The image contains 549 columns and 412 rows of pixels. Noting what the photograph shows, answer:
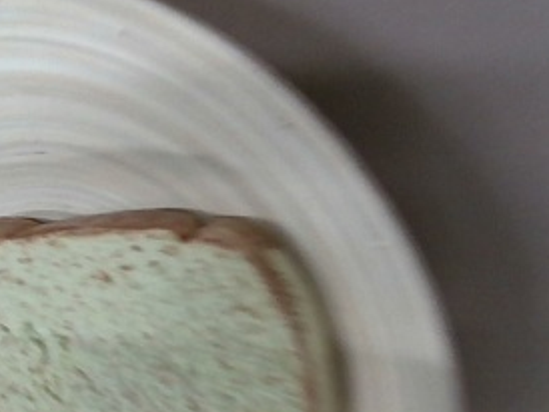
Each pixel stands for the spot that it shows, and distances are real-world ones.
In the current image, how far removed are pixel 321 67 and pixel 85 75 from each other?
0.246 ft

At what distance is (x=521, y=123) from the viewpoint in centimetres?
23.4

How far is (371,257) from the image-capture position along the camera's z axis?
0.225 metres

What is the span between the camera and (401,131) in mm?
249

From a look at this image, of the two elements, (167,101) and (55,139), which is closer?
(167,101)

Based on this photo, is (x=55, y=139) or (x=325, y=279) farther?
(x=55, y=139)

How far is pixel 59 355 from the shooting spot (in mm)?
265

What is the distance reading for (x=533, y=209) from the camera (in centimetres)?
23.8

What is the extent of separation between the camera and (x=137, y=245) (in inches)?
9.57

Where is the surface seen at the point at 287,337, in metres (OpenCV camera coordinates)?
(0.004, 0.041, 0.241)

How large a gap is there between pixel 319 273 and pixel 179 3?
107 millimetres

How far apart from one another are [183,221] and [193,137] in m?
0.026

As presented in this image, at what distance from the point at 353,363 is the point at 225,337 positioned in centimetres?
4.1

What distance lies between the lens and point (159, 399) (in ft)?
0.849

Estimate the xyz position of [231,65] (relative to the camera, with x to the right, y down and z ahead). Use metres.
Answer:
(-0.012, -0.040, 0.224)

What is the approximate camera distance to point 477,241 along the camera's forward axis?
0.248 metres

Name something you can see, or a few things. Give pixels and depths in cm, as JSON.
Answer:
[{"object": "toast", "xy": [139, 369], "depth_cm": 25.7}]
